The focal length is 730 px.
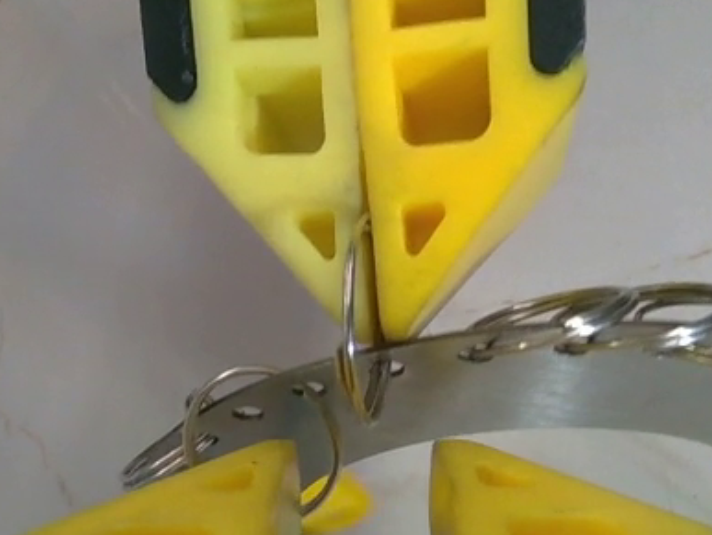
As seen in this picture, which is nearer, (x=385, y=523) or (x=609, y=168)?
(x=385, y=523)

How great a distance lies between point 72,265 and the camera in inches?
16.49

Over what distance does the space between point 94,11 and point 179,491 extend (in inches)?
24.78

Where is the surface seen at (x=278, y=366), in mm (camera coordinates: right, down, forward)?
(-34, 43, 321)

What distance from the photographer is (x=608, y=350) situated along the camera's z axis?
0.306 feet

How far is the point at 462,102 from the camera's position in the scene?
0.085 meters

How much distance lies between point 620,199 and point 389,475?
0.147 meters

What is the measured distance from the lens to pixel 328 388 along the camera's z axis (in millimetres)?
100

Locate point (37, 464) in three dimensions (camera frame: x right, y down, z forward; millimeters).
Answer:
(-148, 91, 342)

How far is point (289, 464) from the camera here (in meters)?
0.087

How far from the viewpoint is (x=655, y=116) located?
1.050 feet

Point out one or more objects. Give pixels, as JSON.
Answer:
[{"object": "keyring", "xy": [585, 322]}]

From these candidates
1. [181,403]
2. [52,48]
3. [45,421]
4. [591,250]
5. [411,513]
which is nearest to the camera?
[411,513]

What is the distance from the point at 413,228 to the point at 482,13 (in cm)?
2.6

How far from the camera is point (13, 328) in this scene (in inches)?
16.03

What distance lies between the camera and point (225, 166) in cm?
8.4

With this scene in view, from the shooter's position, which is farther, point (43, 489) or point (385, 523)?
point (43, 489)
